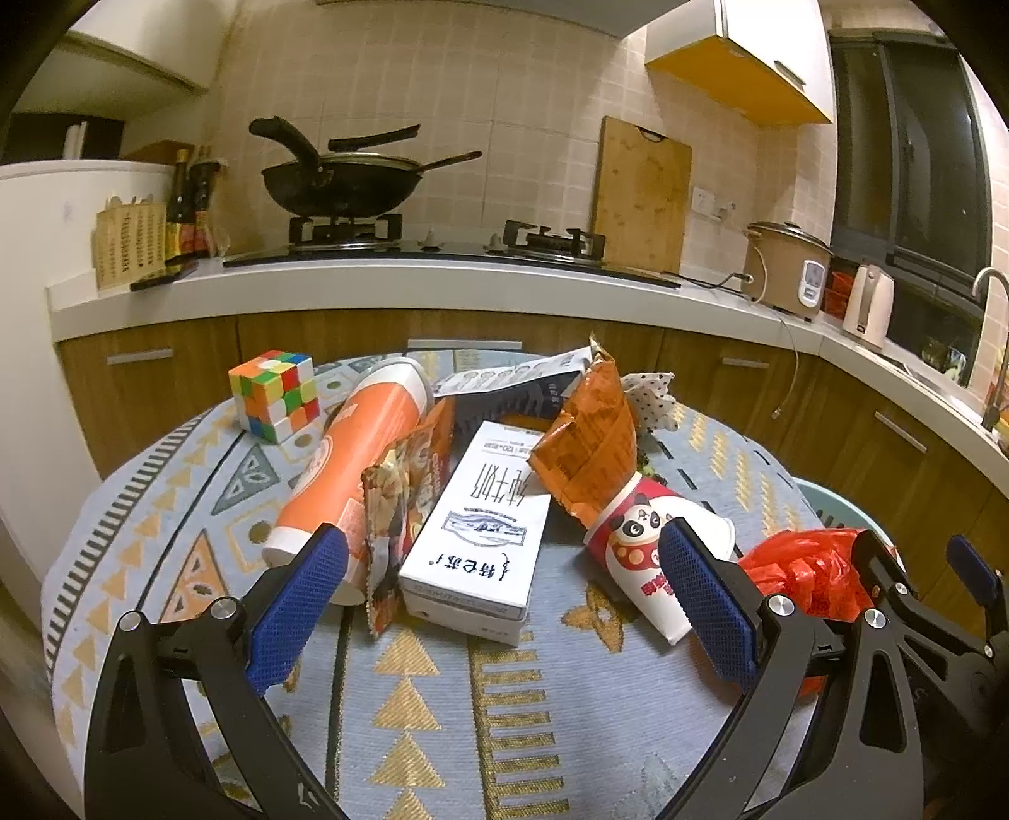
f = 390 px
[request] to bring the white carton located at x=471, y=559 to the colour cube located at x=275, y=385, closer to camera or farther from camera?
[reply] farther
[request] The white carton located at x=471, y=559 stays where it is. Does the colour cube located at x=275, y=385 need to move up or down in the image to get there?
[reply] down
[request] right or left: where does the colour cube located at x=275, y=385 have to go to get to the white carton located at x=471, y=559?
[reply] right
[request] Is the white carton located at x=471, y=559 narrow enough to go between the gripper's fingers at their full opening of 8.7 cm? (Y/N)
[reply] Y
